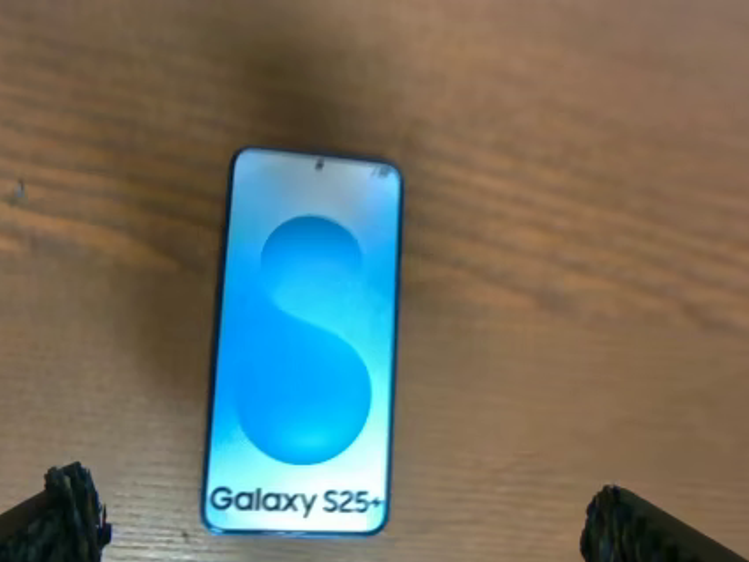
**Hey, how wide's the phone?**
Roughly 7.5 cm

